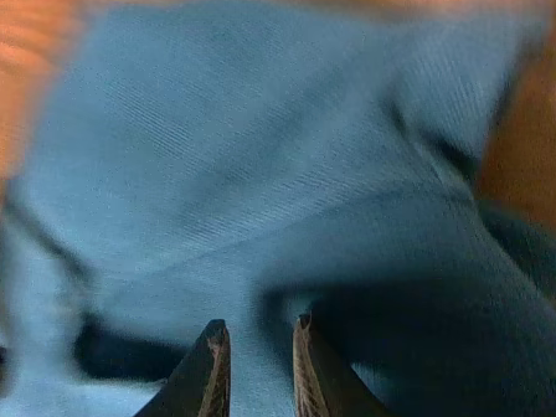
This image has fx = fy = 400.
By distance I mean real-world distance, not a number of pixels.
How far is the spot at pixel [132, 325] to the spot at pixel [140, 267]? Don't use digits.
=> three centimetres
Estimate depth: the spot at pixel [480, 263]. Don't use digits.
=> eleven centimetres
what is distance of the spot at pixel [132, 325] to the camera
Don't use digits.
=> seventeen centimetres
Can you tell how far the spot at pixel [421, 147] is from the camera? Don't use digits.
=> twelve centimetres
